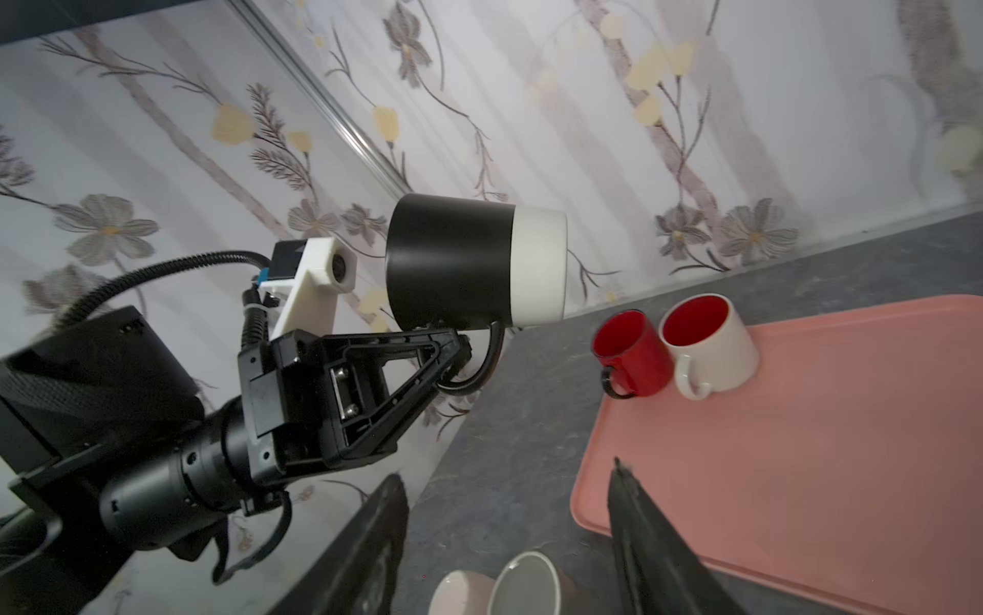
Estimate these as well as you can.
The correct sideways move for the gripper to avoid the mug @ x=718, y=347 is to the left.
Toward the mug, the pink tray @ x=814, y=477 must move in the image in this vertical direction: up.
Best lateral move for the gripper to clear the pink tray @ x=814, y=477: left.
